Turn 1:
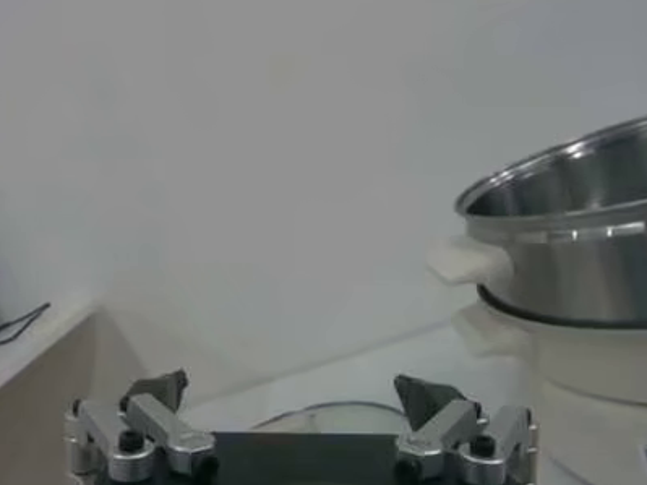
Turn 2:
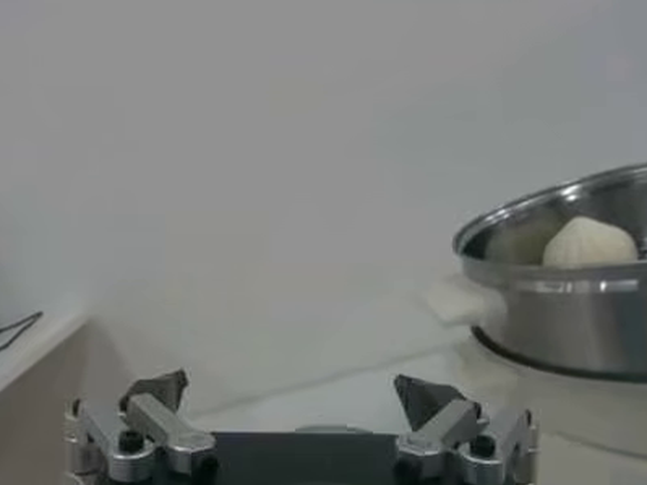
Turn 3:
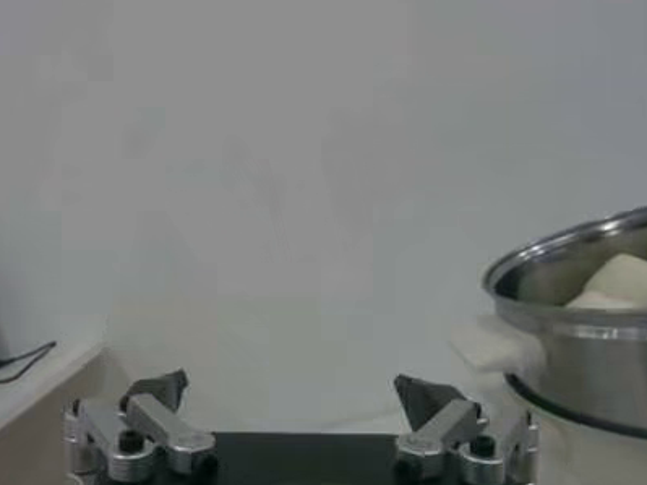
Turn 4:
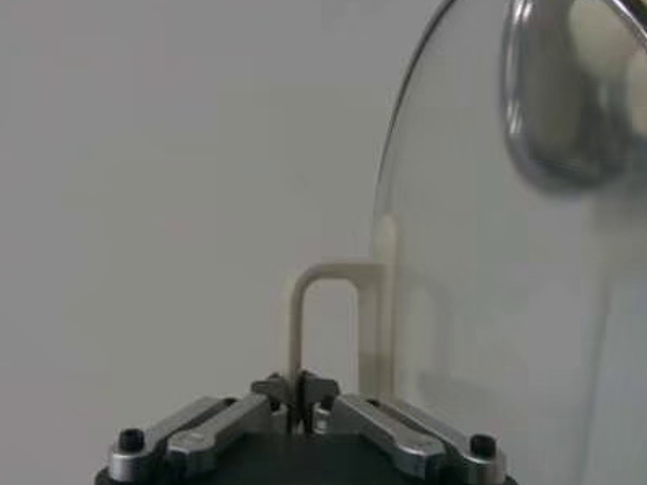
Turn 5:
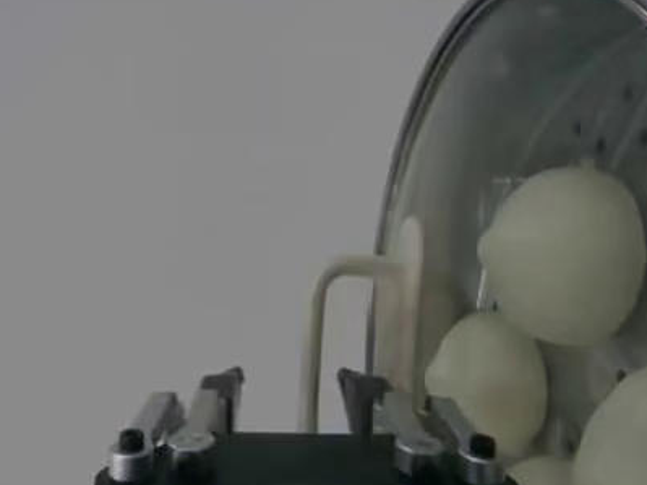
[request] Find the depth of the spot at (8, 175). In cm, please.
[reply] 49.5 cm
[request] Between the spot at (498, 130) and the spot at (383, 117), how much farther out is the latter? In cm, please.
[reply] 25.4 cm
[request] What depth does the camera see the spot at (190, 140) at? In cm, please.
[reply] 52.5 cm
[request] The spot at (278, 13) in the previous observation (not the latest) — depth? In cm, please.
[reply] 58.0 cm
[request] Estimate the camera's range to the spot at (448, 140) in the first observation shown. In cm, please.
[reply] 72.6 cm
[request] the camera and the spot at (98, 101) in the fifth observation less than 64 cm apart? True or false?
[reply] True
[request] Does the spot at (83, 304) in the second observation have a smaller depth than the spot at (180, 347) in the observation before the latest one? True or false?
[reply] False
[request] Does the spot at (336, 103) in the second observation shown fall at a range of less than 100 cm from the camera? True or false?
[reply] True
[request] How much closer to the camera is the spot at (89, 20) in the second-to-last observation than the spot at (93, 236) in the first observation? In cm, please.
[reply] 20.0 cm
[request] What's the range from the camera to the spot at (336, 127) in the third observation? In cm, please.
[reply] 70.4 cm
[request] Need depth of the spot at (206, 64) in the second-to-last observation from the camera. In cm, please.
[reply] 57.6 cm
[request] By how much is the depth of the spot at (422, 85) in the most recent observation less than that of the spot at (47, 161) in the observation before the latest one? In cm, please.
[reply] 28.3 cm
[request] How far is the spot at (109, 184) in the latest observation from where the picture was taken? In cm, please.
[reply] 51.3 cm
